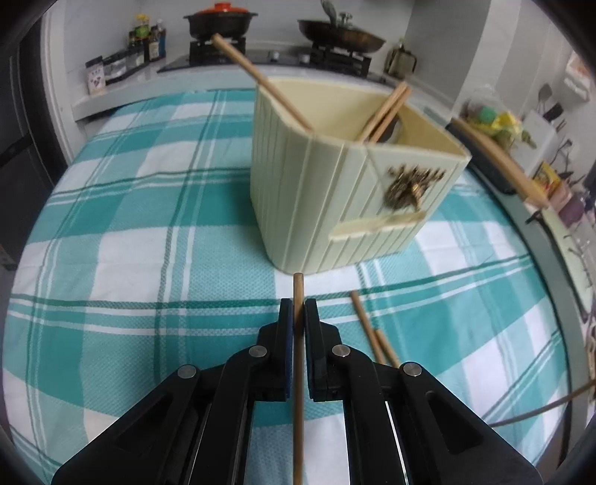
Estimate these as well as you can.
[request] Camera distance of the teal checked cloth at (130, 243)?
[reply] Roughly 18.0 cm.
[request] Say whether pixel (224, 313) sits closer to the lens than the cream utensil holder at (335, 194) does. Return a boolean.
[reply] False
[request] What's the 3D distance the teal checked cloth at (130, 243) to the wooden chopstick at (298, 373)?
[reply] About 18.9 cm apart.
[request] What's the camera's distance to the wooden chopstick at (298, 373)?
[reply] That's 10.9 cm.
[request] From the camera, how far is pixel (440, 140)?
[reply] 16.3 cm from the camera.
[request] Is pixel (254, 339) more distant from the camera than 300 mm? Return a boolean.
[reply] False
